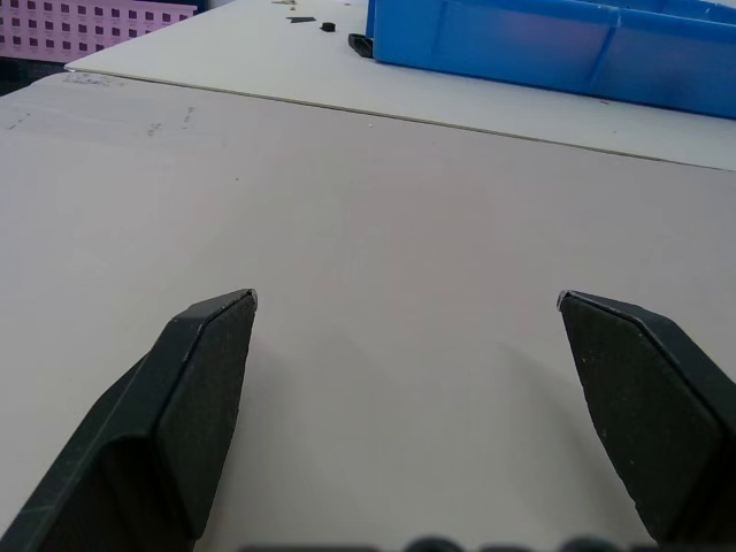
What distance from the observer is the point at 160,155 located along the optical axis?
189 millimetres

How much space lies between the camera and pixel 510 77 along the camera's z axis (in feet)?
1.108

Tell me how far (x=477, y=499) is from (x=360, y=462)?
25 millimetres

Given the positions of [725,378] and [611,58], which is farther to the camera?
[611,58]

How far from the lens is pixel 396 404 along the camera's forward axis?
4.25 inches

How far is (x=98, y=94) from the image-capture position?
0.229m

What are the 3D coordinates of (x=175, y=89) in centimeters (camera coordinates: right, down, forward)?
(-10.7, -10.5, 25.0)

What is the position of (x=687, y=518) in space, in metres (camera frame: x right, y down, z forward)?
(0.045, 0.034, 0.063)

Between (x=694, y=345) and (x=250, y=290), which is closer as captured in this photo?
(x=694, y=345)

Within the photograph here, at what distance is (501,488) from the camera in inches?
3.71

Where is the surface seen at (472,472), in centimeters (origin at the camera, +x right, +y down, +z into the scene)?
(2.2, 4.2, 9.7)

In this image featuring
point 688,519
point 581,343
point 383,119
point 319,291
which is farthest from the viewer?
point 383,119

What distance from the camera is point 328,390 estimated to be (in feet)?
0.355

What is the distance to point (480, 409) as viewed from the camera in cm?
10.9

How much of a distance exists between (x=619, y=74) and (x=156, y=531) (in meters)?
0.387

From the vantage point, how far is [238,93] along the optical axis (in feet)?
0.837

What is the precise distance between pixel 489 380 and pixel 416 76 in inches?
10.83

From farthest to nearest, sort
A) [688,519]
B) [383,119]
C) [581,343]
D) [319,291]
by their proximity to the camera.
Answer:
1. [383,119]
2. [319,291]
3. [581,343]
4. [688,519]

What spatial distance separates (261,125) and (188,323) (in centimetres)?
17.6

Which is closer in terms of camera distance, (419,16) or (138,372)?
(138,372)

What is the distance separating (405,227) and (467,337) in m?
0.058

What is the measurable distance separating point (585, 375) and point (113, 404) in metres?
0.084

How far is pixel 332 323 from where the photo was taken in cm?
12.5
